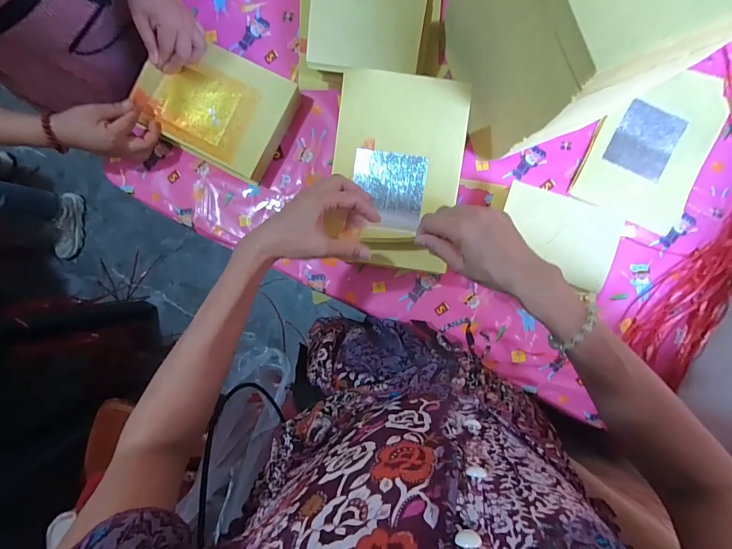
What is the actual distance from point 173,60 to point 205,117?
90 millimetres

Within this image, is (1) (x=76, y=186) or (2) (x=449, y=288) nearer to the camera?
(2) (x=449, y=288)

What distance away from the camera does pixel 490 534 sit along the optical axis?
0.20 metres

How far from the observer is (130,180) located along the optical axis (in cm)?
63.7

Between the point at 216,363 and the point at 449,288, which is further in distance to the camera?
the point at 449,288

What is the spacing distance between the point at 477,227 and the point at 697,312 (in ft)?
1.51

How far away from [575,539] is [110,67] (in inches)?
33.30

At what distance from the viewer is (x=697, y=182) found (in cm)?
59.5

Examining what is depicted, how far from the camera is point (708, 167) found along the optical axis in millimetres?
591

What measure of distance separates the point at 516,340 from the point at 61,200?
62.13 inches

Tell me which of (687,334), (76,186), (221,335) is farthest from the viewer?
(76,186)

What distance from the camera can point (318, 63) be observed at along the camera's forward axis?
1.807 ft

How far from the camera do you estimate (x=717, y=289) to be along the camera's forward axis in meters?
0.57

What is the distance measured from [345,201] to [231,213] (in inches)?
11.78

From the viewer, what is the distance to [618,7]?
307 mm

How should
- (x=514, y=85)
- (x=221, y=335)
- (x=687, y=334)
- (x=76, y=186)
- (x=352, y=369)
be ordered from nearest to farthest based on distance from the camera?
(x=221, y=335) < (x=352, y=369) < (x=514, y=85) < (x=687, y=334) < (x=76, y=186)

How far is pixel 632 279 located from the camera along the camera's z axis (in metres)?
0.59

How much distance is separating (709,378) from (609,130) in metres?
0.40

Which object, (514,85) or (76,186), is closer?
(514,85)

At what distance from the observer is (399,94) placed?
1.520 feet

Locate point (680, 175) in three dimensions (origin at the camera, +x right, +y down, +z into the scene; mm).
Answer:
(496, -156, 594)

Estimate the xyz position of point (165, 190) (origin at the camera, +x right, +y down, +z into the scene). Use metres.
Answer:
(-0.341, -0.143, 0.640)

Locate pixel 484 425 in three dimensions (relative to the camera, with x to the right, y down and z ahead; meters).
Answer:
(0.095, 0.122, 0.302)
